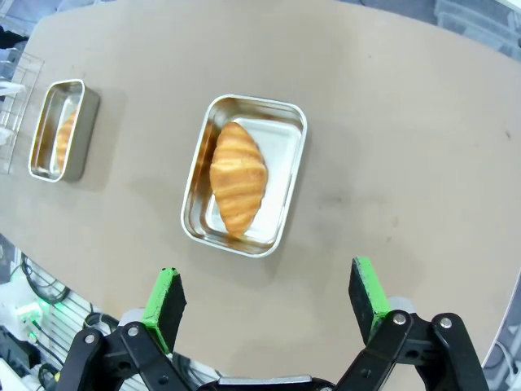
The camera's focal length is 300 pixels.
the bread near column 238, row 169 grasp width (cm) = 7.0
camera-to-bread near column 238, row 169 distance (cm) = 34.9
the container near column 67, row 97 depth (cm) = 48.2
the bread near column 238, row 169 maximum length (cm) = 14.2
